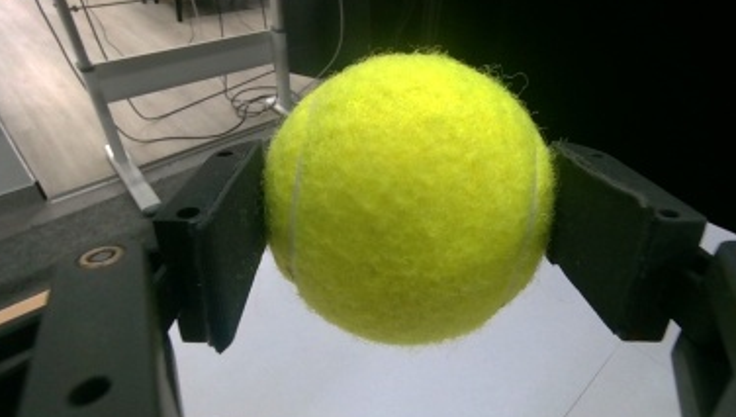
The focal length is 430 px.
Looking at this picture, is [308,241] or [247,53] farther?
[247,53]

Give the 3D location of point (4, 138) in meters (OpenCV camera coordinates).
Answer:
(-1.139, -0.221, 1.348)

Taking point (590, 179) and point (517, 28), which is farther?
point (517, 28)

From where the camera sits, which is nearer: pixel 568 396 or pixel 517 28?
pixel 568 396

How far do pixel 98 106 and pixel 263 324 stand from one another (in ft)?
4.96

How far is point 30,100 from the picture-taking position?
7.081 ft

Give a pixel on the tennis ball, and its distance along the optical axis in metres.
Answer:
[408,198], 0.066 metres

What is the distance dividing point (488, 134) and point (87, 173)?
1.97 meters

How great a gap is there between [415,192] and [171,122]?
2222 mm

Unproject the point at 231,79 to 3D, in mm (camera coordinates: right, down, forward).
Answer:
(-781, -743, 2454)

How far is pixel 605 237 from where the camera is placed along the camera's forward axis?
0.08m

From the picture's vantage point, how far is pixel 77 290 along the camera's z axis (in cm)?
6.6

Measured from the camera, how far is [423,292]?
0.07m

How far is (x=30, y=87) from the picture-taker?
228.1cm

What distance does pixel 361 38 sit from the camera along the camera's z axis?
5.936 ft

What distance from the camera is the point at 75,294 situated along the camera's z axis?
0.07 m

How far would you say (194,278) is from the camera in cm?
7.6

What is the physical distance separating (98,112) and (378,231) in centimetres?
178.7
